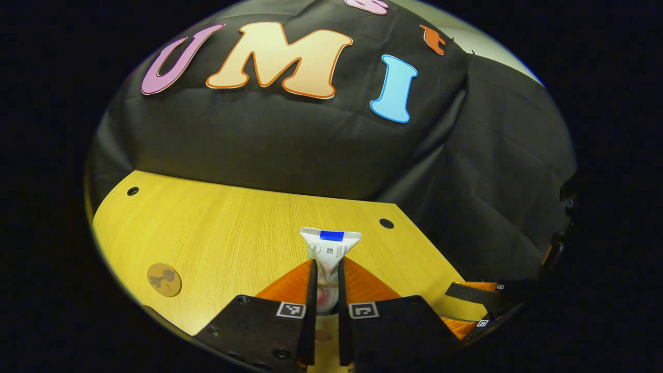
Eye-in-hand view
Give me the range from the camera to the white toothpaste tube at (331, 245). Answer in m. 0.130 m
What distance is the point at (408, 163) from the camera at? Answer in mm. 617 mm
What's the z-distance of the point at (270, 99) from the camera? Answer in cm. 34.6 cm
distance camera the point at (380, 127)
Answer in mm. 482 mm
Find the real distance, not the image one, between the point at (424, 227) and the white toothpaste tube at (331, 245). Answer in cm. 77.7 cm
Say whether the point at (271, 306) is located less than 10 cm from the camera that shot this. yes
